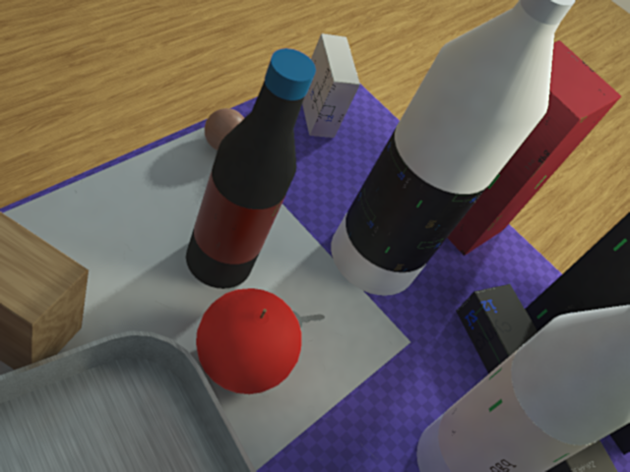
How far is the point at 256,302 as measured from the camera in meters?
0.54

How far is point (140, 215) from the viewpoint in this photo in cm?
63.9

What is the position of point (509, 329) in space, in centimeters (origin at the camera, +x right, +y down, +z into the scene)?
(17.4, 8.4, 64.6)

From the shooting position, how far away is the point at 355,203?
2.088ft

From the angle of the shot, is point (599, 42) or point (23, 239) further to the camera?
point (599, 42)

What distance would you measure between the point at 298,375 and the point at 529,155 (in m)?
0.28

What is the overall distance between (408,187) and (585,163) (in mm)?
2129

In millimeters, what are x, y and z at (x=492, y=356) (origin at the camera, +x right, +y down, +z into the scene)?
(160, 109, 649)

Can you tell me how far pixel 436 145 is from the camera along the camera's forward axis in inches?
20.67

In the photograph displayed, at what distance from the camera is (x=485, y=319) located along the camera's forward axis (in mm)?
651

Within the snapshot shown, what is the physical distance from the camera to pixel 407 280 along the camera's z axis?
66.2cm

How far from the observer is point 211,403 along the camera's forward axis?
20.51 inches

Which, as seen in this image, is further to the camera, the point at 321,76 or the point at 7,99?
the point at 7,99

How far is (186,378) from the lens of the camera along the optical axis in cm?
54.7

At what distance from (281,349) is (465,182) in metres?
0.19

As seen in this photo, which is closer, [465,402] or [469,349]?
[465,402]

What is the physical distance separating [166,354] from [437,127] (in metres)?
0.26
